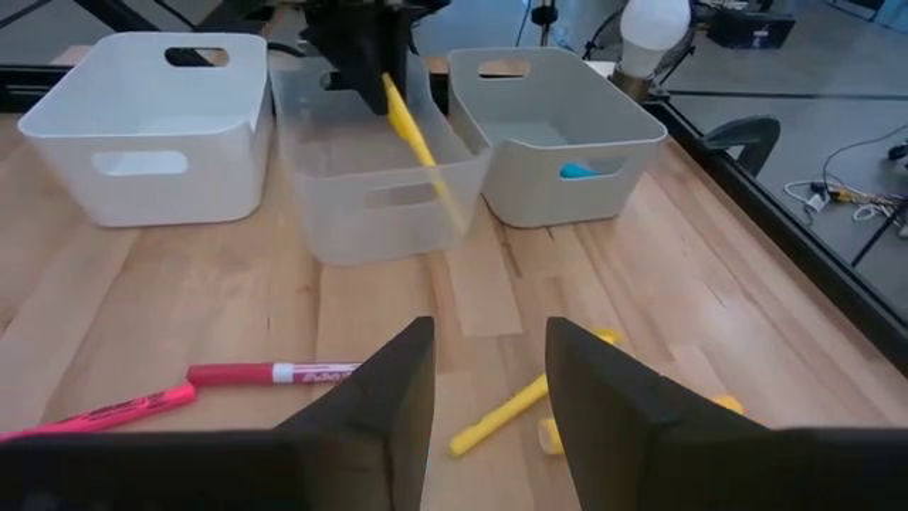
How far in front of the end effector tip, along its axis, is the red marker near (270, 374), in millimetres?
124

I'd like to know the vertical offset, gripper frame, from my fingers' line to the red marker near (270, 374). Use millimetres. Positive means up.
-97

Give the horizontal offset in the image from the fingertips to the red marker near (270, 374). Use millimetres. Count right as positive.
-113

